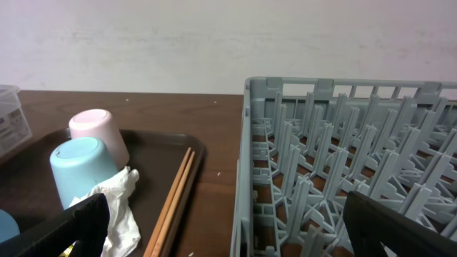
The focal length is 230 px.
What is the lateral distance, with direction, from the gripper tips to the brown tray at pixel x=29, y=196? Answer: Estimate: 10.5 in left.
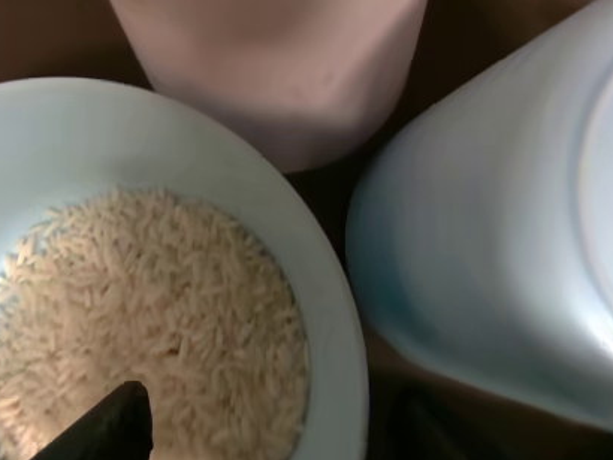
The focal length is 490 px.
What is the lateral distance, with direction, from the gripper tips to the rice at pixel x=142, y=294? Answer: Estimate: 1.2 in left.
